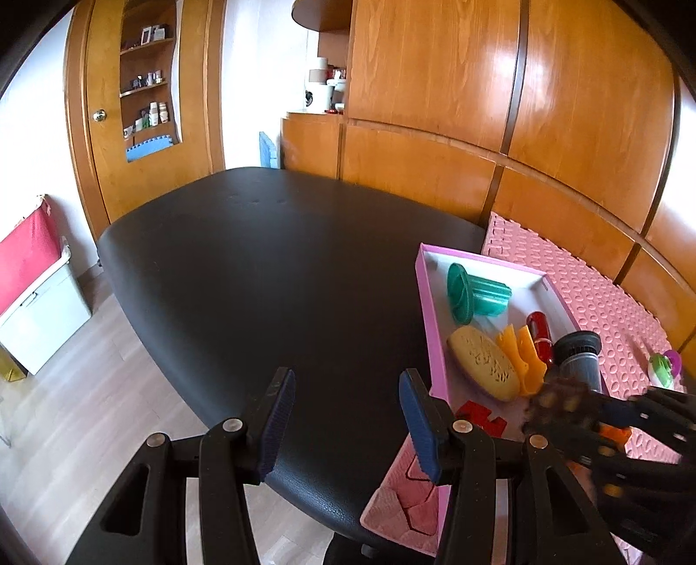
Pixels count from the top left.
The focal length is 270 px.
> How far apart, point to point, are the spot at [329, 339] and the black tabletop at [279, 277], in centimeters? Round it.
12 centimeters.
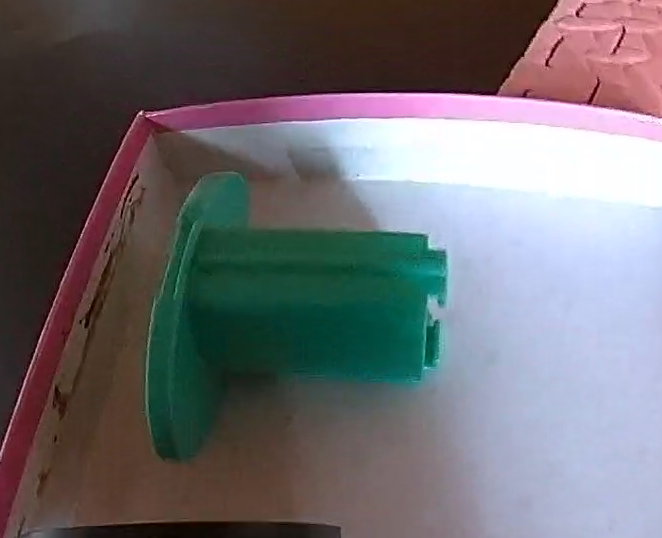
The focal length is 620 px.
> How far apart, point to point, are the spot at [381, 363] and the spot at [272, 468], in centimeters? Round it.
4 centimeters.
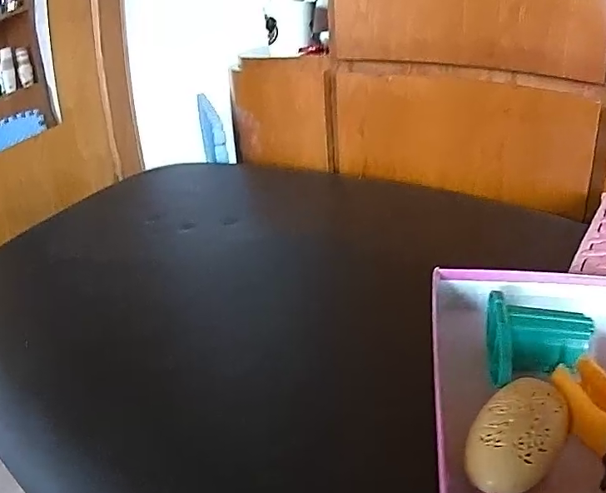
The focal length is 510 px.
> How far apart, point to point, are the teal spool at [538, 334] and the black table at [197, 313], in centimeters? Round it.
29 centimeters.
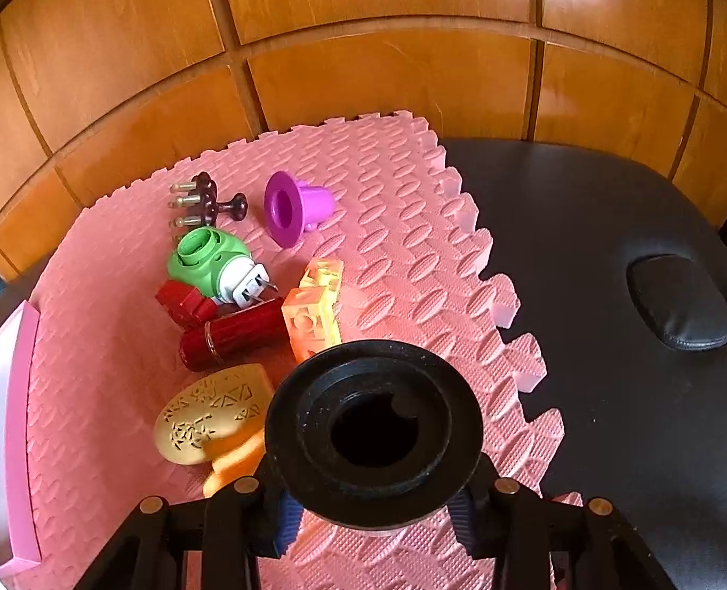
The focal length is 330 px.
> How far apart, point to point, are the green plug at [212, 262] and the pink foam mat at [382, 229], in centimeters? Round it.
12 centimeters.
